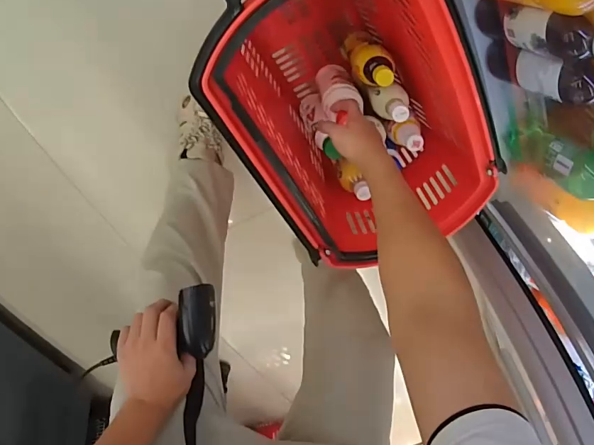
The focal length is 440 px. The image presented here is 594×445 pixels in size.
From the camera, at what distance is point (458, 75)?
0.538 m

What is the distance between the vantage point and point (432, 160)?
760mm

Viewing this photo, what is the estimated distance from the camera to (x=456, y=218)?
0.702 meters

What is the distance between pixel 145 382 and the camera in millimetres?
476

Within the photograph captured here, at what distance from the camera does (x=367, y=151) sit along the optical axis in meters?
0.530

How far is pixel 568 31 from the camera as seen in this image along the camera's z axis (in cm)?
49.0

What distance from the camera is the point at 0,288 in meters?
1.074

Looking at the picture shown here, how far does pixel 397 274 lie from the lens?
416 mm

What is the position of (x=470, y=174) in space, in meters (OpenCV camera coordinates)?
(0.287, -0.082, 0.681)

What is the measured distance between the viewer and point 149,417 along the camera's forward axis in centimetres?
44.8

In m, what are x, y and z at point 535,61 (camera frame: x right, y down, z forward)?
(0.374, -0.255, 0.575)
